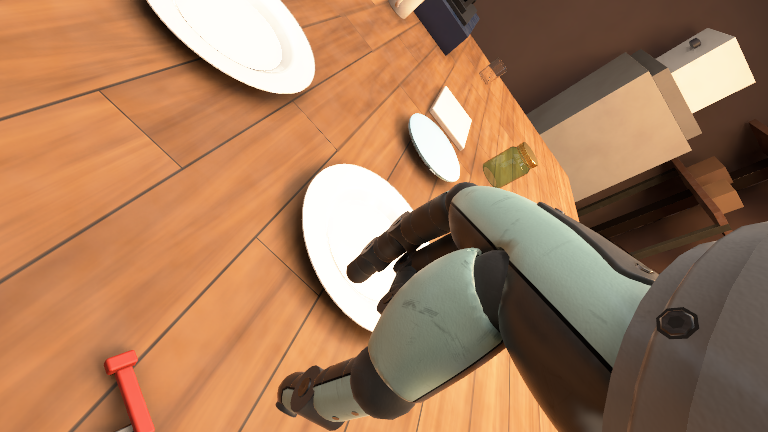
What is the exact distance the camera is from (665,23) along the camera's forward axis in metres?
2.953

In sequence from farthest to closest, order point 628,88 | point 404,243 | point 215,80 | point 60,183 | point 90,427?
point 628,88 → point 215,80 → point 60,183 → point 90,427 → point 404,243

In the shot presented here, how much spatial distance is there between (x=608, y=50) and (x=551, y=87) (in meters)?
0.523

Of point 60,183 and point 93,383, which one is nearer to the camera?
point 93,383

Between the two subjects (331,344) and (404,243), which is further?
(331,344)

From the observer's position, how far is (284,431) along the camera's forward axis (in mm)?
322

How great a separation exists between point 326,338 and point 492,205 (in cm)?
34.7

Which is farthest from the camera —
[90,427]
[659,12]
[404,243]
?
[659,12]

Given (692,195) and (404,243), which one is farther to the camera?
(692,195)

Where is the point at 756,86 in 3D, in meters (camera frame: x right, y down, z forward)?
(3.162, -1.099, 3.010)

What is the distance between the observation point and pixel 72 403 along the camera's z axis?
0.234 m

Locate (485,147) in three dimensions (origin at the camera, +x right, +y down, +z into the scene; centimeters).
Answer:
(33.3, -22.5, 116.5)

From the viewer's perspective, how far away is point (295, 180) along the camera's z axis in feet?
1.546

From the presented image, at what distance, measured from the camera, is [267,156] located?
17.87 inches

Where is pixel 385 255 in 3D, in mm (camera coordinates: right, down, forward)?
(1, 18, 159)

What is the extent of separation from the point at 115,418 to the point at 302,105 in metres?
0.443

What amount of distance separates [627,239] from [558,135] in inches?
70.88

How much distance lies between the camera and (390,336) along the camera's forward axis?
0.083 meters

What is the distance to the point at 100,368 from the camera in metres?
0.251

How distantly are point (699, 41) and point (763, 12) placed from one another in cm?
66.9

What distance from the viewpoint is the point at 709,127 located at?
10.733ft

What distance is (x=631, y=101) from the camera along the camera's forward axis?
2.689m

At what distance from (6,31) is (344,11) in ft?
2.152
